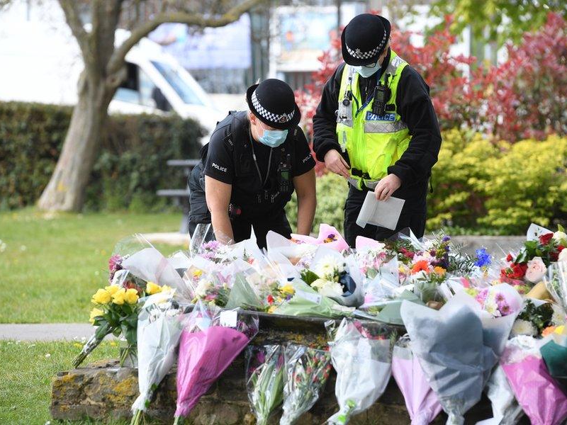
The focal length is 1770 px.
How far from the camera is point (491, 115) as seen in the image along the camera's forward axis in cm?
1947

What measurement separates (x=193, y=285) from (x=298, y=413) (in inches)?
52.5

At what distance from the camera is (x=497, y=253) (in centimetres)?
1252

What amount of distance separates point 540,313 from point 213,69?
128ft

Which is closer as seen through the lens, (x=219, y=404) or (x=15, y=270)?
(x=219, y=404)

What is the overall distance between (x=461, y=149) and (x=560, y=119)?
109 inches

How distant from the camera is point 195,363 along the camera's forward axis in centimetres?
679

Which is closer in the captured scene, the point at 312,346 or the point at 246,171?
the point at 312,346

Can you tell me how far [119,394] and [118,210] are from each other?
2395 cm

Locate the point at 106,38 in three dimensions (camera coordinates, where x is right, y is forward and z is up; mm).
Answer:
(-2871, 28838, 2825)

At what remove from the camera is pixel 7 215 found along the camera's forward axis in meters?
28.6

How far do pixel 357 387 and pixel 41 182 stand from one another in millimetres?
25433

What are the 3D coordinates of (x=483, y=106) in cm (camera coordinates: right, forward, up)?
(221, 1956, 117)

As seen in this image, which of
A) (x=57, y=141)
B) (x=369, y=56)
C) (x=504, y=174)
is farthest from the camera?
(x=57, y=141)

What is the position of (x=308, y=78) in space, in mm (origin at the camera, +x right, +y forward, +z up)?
(793, 55964, 4213)

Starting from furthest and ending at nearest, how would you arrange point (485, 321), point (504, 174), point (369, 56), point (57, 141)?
point (57, 141) → point (504, 174) → point (369, 56) → point (485, 321)

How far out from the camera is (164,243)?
21654 millimetres

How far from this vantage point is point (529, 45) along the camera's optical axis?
20742mm

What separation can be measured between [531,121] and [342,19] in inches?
1367

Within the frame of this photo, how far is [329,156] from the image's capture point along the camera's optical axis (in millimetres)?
9623

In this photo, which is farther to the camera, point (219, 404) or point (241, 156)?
point (241, 156)

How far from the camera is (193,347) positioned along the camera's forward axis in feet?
22.6

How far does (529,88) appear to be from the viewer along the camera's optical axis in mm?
20149
